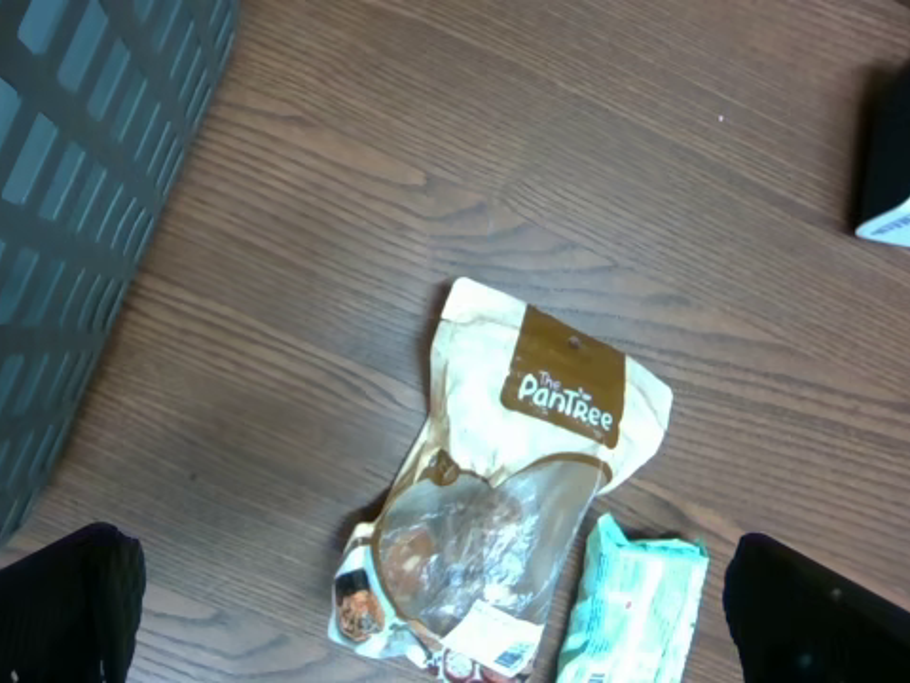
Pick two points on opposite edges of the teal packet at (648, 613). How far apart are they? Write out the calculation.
Real size ≈ 7.2 cm
Edges: (580, 597), (694, 625)
Apparent size = √((694 − 580)² + (625 − 597)²) = 117 px
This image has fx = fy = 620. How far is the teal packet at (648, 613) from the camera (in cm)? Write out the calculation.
Depth = focal length × real size ÷ apparent size = 620 × 7.2 ÷ 117 = 38.2 cm
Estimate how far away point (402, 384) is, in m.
0.370
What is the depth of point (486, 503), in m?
0.337
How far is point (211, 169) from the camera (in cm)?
36.0
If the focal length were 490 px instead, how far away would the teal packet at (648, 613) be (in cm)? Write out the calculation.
Depth = focal length × real size ÷ apparent size = 490 × 7.2 ÷ 117 = 30.2 cm
